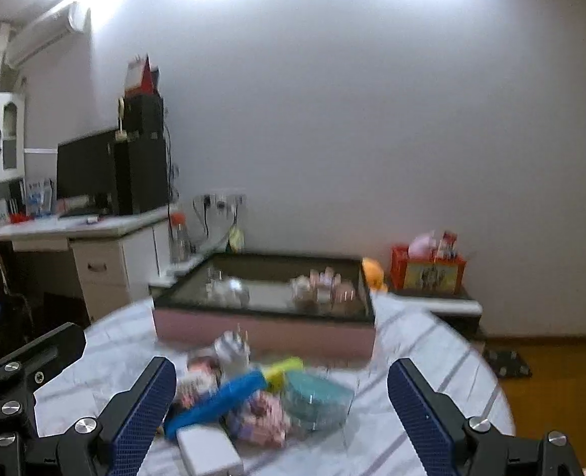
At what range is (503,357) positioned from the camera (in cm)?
135.1

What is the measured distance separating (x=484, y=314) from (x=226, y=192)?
1.555 metres

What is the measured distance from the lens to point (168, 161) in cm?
152.2

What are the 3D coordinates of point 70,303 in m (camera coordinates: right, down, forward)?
(-1.670, 0.439, 1.862)

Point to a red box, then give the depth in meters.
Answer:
(429,269), 1.264 meters

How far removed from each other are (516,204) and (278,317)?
5.212ft

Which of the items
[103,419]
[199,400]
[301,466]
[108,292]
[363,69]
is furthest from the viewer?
[363,69]

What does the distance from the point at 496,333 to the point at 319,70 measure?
1.718 m

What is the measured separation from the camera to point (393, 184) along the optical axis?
141.9cm

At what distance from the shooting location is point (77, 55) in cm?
145.7

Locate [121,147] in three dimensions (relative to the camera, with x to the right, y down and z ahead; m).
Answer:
(-0.746, -0.426, 1.195)

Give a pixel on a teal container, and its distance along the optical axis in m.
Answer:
(315, 398), 0.233 m

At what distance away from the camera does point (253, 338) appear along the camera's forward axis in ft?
1.153

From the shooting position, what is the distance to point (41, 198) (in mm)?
1653

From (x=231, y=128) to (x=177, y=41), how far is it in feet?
2.104

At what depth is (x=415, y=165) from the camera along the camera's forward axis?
1.384 meters

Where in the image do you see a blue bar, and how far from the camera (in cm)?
(217, 400), 21.8 cm

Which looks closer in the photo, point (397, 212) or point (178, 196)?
point (397, 212)

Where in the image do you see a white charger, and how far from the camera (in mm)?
(209, 456), 180 mm

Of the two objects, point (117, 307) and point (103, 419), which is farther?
point (117, 307)

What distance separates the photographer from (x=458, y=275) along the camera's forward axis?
1.247 meters
